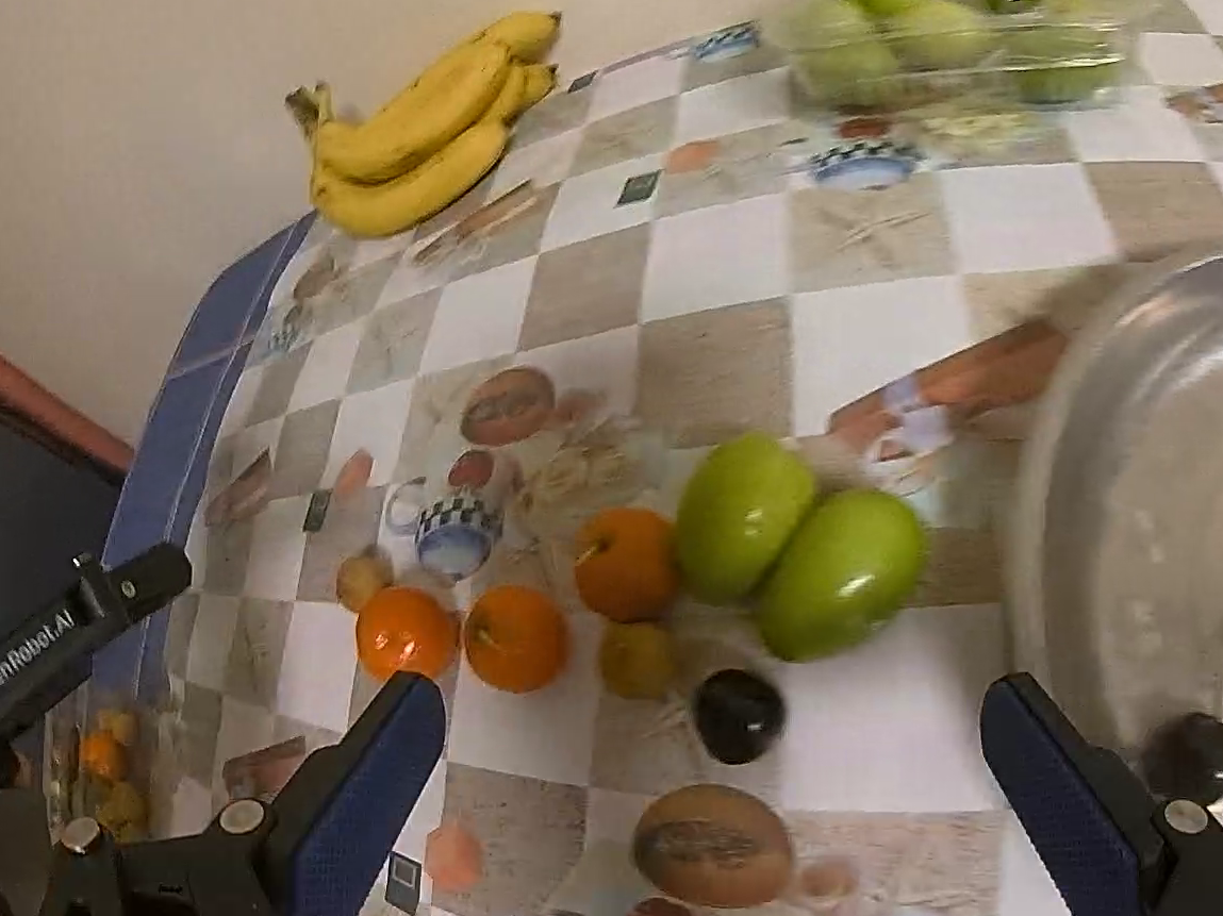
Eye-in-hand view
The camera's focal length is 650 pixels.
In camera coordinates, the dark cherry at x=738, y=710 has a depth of 17.7 centimetres.
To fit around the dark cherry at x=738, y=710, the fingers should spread 2.7 centimetres.
